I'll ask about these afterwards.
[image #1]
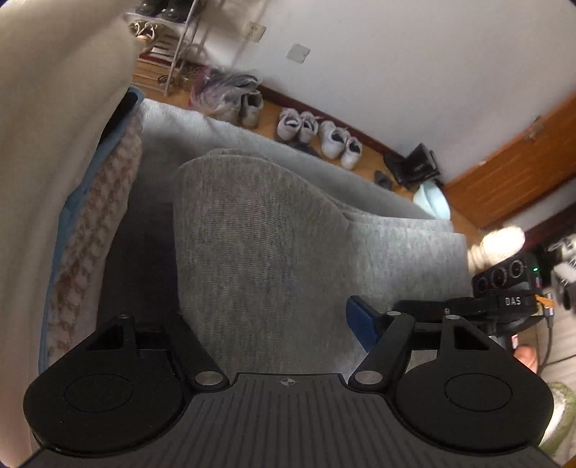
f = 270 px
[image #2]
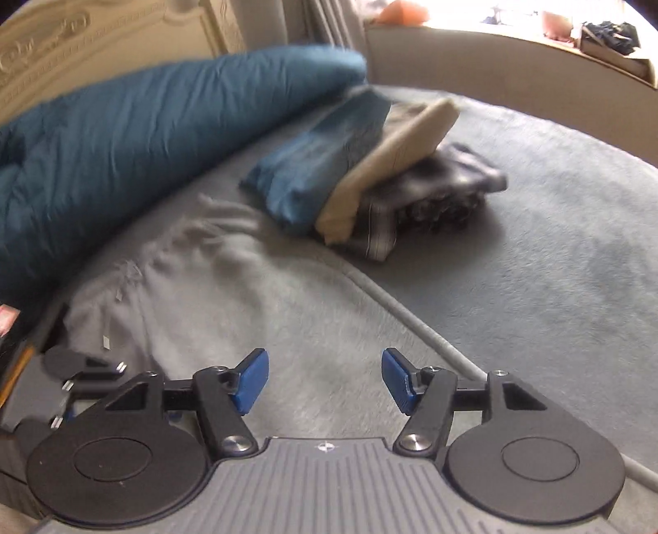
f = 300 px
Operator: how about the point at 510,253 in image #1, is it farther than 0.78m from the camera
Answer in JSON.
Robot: {"result": false}
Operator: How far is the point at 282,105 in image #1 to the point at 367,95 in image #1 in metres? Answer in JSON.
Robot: {"result_m": 0.433}
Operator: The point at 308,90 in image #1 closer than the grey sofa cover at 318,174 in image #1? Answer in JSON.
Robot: {"result": false}
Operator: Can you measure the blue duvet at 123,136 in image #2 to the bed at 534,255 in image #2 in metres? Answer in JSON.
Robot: {"result_m": 0.728}
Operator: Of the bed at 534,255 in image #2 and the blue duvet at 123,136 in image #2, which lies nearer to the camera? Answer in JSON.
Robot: {"result": "bed"}
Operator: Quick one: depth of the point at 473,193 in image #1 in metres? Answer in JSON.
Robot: {"result_m": 1.646}
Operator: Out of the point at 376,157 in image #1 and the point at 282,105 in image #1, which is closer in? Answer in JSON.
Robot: {"result": "point at 282,105 in image #1"}
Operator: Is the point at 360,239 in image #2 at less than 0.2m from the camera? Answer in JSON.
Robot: {"result": false}
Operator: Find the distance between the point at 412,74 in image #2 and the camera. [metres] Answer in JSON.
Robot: {"result_m": 1.146}
